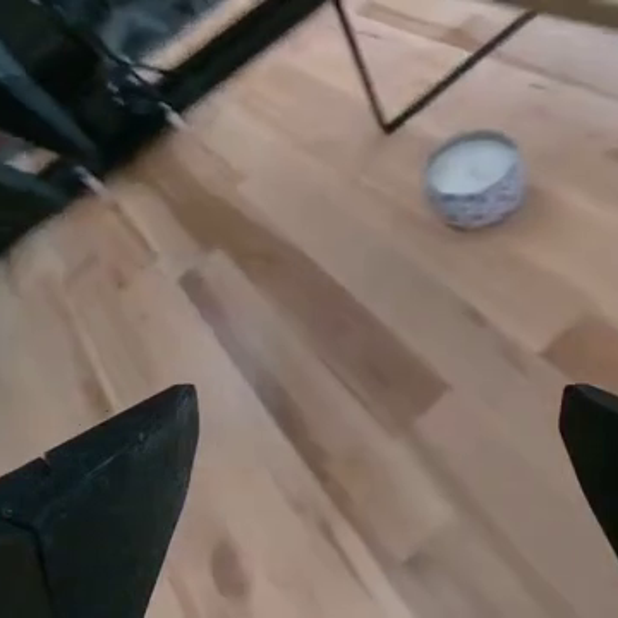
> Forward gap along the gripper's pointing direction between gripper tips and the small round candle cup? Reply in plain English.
Around 258 millimetres forward.
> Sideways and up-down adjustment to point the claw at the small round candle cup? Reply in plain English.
72 millimetres to the right and 16 millimetres up, roughly.
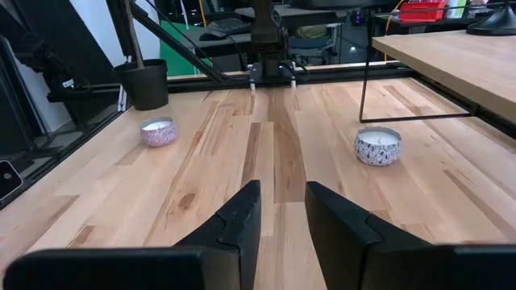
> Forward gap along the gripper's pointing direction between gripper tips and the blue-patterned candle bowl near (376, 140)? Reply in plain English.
Around 249 millimetres forward.
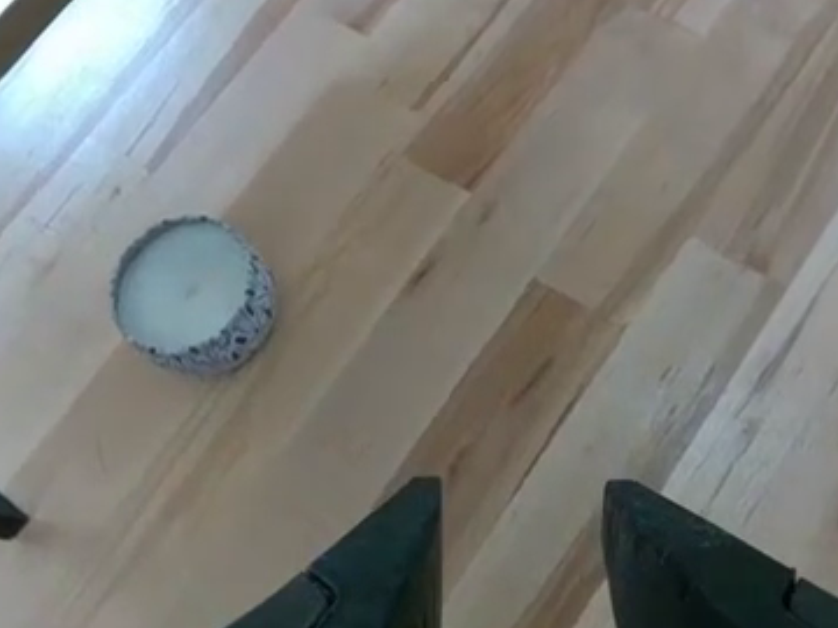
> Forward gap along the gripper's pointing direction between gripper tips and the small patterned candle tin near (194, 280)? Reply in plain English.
Around 196 millimetres forward.
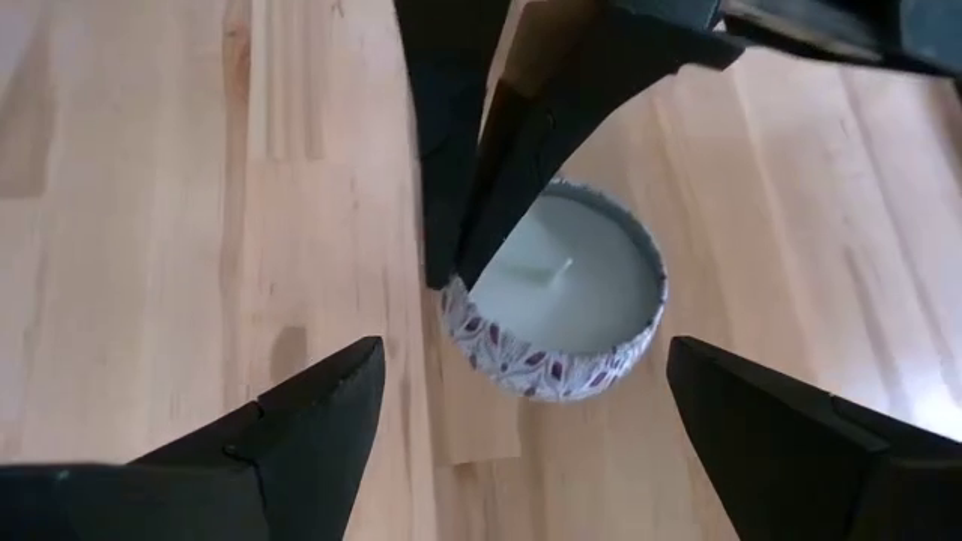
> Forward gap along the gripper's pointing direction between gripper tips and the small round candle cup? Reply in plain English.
Around 15 millimetres forward.
